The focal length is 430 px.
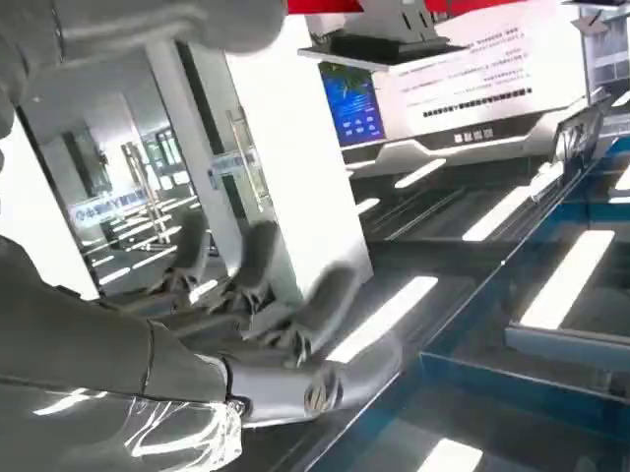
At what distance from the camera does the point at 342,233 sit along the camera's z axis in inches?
157.68

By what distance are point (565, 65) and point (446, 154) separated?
7.390ft

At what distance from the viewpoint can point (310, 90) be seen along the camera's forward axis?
3693mm

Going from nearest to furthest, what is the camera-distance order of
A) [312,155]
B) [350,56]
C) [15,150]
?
[350,56] → [15,150] → [312,155]

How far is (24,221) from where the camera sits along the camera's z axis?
99.73 inches

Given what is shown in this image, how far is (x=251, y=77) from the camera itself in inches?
125.02

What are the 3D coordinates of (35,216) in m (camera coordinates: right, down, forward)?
(-1.775, -0.122, 2.587)

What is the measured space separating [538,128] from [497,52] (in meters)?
1.36

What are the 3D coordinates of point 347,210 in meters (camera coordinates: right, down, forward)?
(0.304, -0.237, 4.076)

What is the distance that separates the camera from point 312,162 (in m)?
3.70

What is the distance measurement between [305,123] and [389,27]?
98.22 inches

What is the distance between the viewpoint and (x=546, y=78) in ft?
21.79

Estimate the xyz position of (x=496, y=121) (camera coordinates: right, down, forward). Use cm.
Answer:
(301.2, -191.2, 727.8)

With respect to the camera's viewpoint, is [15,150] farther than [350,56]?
Yes

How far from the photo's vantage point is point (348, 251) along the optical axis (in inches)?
160.95

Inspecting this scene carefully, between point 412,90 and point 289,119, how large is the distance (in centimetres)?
510.7

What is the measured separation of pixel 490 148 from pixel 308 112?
16.112 ft

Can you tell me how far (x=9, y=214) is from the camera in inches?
97.10

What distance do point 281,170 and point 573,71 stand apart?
5391 mm

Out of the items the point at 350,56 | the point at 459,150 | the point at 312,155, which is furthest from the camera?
the point at 459,150

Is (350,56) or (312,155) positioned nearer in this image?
(350,56)

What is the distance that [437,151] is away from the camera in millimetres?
8114
